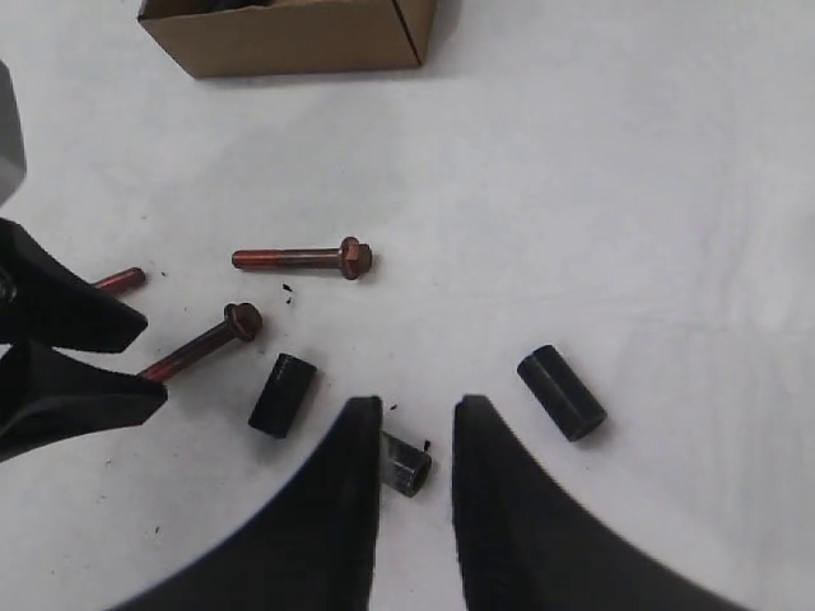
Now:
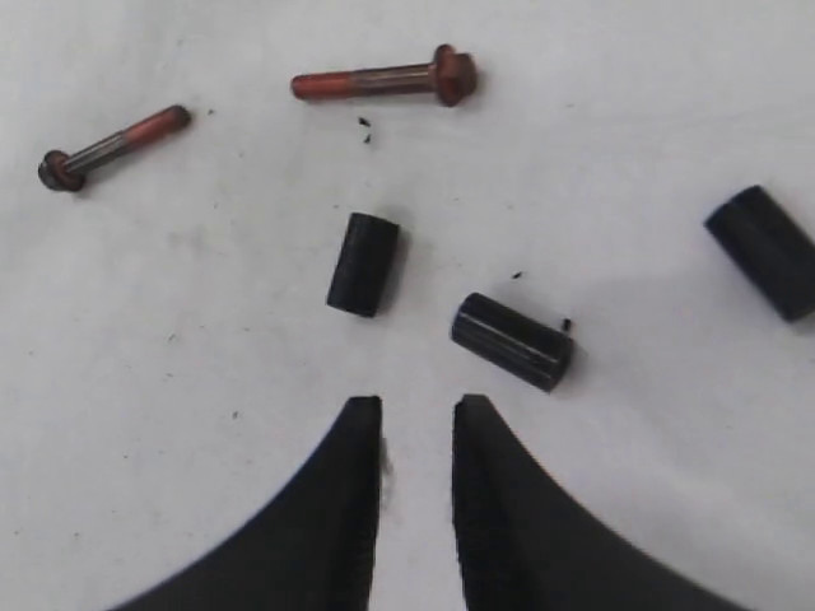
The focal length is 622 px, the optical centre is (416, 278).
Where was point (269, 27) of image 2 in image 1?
[218, 214]
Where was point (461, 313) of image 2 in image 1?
hidden
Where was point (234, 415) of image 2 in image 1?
[157, 530]
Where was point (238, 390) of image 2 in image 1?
[163, 505]
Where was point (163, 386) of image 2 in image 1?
[96, 503]
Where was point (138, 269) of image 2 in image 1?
hidden
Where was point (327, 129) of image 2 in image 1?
[258, 291]
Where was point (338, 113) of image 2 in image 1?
[267, 280]
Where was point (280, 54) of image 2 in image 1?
[225, 234]
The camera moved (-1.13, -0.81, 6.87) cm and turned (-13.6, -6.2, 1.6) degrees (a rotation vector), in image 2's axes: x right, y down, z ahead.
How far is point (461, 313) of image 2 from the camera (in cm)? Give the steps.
Same point in image 1: hidden, so can't triangulate
Depth ≈ 18.6 cm
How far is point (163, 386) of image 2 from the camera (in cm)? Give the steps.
Same point in image 1: (96, 503)
Lens distortion: small
With the camera's turn undone = (96, 503) rotated by (13.6, 6.2, -1.6) degrees = (195, 347)
Disparity in y = 347 − 386 = -39 px
Pixels from centre = 347 − 278 = 69 px
Depth = (focal length × move down − pixels from centre × move ahead) / disparity = (622 × (-0.81) − 69 × 6.87) / (-39) = (-503.82 − 474.03) / (-39) = -977.85 / (-39) = 25.1 cm
